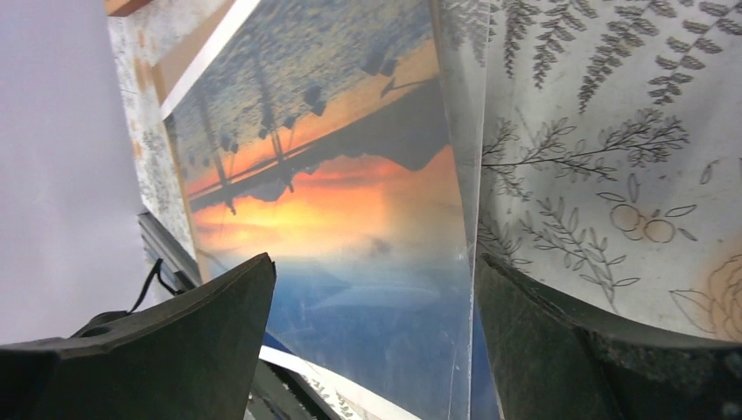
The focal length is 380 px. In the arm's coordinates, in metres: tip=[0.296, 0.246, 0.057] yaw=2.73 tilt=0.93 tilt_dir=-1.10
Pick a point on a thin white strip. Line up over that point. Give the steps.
Thin white strip: at (202, 57)
Spot straight below the gripper: (452, 226)
Offset right in the image ~ -0.266 m
Offset up in the image ~ 0.089 m
Image right, in the arm's axes = (cos(yaw), sin(yaw)) = (cos(2.73), sin(2.73)) = (-0.916, 0.400)
Image up, in the arm's axes = (-sin(yaw), cos(yaw)) = (-0.400, -0.916)
Move = offset right * image right + offset up * image up = -0.266 * (-0.916, 0.400) + 0.089 * (-0.400, -0.916) = (0.208, -0.188) m
Target = tip + move = (0.296, 0.246) + (0.208, -0.188) = (0.504, 0.058) m
Distance to move = sqrt(0.208**2 + (-0.188)**2) = 0.280 m
Lined up to begin with (within 0.02 m)? 0.280 >= 0.02, so no
